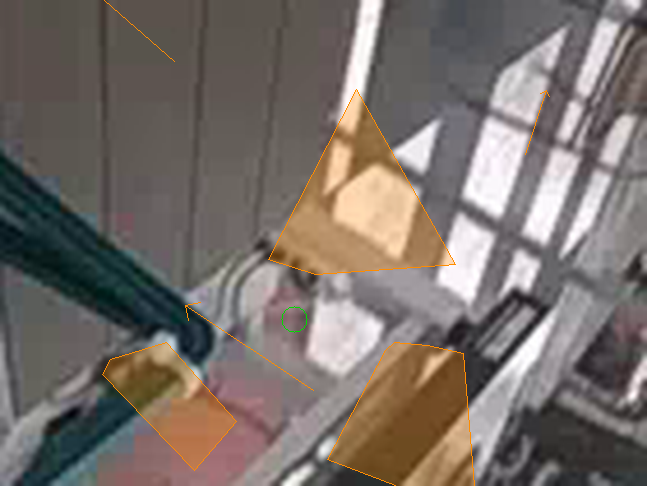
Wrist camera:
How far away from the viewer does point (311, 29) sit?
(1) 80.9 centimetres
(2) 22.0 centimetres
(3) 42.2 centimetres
1
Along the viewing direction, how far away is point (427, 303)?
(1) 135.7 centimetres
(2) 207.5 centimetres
2
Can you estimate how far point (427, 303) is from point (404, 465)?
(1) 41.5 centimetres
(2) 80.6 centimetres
1
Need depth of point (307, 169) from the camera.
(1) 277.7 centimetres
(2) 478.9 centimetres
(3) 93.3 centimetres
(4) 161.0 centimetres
3
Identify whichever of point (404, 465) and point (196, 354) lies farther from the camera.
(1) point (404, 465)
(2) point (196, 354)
1
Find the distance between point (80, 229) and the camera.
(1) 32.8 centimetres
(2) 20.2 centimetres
1
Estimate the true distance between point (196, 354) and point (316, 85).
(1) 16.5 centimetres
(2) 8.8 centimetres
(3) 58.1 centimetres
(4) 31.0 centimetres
3
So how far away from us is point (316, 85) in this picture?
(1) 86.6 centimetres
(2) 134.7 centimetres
1
